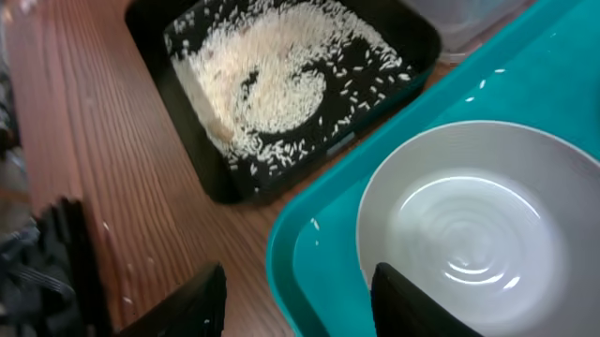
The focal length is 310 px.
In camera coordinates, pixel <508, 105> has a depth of 20.3 centimetres.
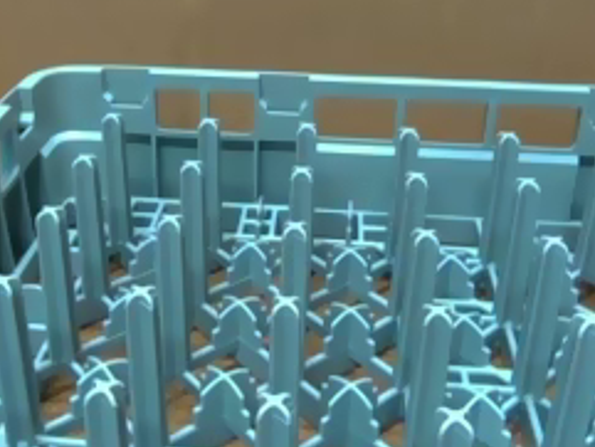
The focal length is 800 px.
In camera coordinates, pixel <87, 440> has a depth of 24.3 centimetres.
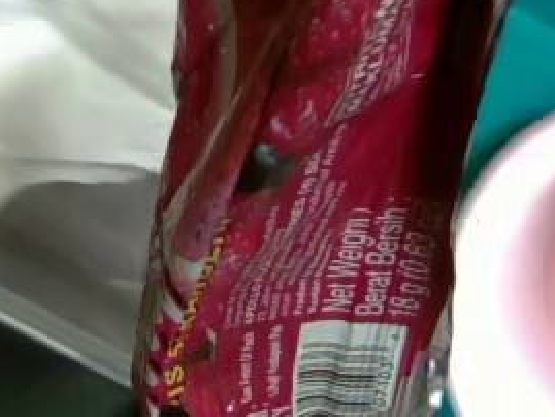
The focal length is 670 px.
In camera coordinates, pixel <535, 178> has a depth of 30.0 centimetres.
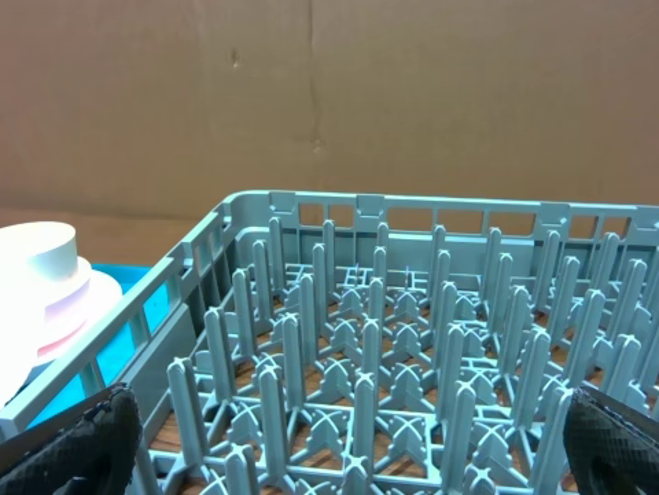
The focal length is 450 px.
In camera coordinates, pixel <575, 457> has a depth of 8.9 centimetres.
